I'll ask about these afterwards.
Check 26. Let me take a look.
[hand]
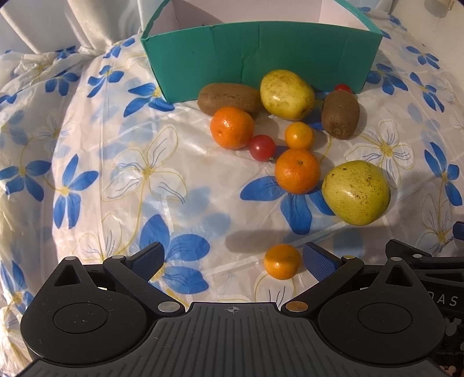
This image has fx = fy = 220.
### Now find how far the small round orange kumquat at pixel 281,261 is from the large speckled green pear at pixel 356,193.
0.082 meters

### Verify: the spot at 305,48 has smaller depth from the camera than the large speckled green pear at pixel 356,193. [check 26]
no

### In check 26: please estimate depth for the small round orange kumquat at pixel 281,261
0.166 meters

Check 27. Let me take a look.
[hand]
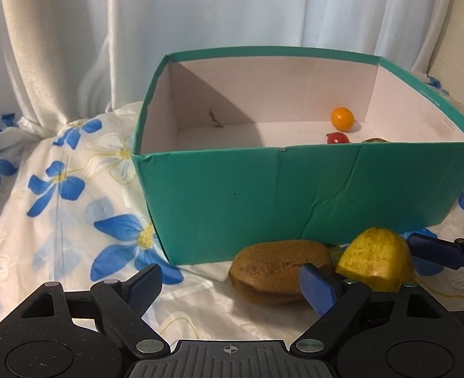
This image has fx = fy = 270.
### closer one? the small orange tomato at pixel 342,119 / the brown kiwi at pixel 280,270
the brown kiwi

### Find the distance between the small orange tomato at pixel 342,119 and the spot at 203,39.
0.232 meters

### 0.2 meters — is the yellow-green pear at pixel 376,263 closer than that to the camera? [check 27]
yes

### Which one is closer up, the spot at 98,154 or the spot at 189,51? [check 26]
the spot at 189,51

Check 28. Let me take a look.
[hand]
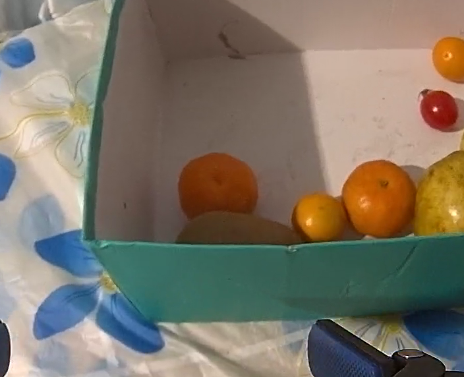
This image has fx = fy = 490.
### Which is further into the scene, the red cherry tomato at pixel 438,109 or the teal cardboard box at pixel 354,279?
the red cherry tomato

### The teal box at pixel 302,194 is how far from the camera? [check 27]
0.161 meters

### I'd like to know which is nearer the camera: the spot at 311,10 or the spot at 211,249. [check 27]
the spot at 211,249

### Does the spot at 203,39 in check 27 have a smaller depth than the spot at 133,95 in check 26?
no

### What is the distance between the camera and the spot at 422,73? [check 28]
0.345 meters

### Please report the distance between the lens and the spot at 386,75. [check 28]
0.347 meters

